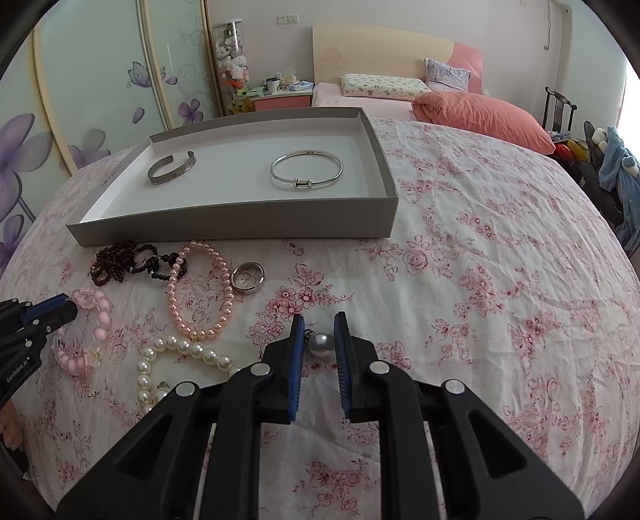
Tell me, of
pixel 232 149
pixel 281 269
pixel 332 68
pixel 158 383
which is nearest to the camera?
pixel 158 383

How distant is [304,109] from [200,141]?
0.16 meters

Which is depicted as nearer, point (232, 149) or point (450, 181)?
point (450, 181)

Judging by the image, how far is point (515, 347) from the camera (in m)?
0.11

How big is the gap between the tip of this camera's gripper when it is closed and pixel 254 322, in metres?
0.04

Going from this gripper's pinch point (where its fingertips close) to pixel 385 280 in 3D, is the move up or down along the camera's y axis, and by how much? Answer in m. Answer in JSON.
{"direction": "up", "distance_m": 0.024}

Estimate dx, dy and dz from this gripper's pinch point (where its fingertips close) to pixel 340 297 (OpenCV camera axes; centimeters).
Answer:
(1.1, -1.5, 1.3)

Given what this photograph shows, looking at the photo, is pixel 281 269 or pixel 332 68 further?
pixel 332 68

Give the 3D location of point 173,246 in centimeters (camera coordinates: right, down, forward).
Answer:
(-11.7, -1.1, 17.3)

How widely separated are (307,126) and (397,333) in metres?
0.28

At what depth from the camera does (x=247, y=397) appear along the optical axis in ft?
0.21

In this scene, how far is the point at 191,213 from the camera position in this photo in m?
0.15

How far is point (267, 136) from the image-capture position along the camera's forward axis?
0.29m

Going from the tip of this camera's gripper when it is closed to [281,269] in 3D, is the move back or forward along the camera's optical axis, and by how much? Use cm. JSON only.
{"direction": "forward", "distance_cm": 2.7}

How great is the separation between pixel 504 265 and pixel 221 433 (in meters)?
0.20

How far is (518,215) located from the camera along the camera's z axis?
0.19 metres

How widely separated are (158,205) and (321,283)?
0.20 meters

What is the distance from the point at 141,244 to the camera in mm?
178

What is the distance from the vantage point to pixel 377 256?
0.16 m

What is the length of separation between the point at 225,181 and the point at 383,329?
0.20 metres

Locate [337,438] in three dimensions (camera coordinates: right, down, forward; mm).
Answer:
(8, 83, 93)

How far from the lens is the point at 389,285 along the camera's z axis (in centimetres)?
14.6

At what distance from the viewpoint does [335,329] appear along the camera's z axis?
0.371ft

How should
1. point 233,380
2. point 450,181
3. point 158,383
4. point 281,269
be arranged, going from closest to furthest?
point 233,380 < point 158,383 < point 281,269 < point 450,181

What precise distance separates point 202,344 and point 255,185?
152 mm

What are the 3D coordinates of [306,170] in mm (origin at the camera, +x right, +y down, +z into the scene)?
(-13, -86, 229)

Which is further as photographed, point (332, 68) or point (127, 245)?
point (332, 68)
